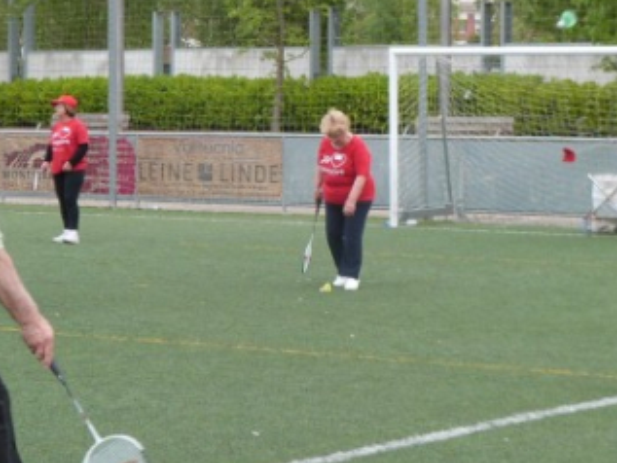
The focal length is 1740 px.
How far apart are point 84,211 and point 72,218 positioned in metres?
6.77

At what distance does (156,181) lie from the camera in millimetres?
29749

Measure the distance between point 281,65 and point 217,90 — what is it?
52.9 inches

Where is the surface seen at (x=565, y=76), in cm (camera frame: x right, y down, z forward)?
(413, -249, 2793)

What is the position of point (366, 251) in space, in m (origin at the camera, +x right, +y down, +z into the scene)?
(0.69, 0.24, 20.77)

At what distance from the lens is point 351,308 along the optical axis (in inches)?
584

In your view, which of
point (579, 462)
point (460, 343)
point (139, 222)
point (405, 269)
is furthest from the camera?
point (139, 222)

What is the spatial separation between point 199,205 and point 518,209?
5.76 meters

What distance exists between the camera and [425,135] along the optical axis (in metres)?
26.6

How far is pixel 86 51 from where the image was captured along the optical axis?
34688 millimetres

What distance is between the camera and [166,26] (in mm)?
35706

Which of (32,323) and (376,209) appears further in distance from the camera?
(376,209)

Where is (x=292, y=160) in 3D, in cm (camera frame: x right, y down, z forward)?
(-25, -116, 2837)

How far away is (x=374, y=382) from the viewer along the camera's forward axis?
35.4 feet

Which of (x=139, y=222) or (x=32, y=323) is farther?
(x=139, y=222)

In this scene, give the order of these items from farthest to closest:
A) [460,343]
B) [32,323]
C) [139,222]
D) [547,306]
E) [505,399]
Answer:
[139,222], [547,306], [460,343], [505,399], [32,323]

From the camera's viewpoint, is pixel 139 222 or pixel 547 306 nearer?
pixel 547 306

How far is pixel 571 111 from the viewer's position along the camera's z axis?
27.6m

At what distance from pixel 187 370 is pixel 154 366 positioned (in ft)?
0.97

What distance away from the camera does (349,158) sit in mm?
15934

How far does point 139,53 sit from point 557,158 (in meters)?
11.2

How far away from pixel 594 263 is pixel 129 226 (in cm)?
784

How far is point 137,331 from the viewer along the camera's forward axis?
13.3 metres
